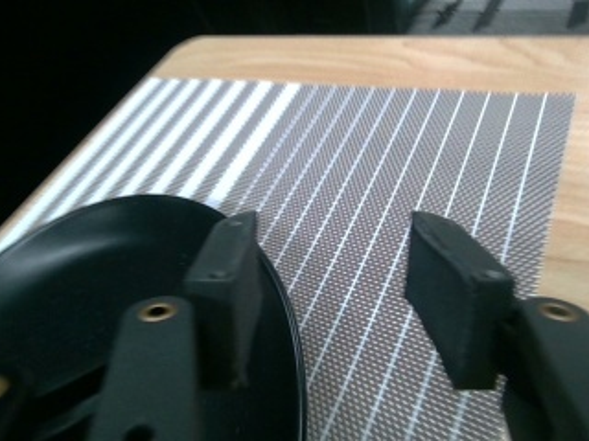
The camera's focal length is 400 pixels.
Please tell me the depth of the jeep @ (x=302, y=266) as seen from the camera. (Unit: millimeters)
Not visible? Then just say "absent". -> absent
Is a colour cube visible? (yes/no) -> No
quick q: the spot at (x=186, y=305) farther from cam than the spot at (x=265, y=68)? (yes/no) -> No
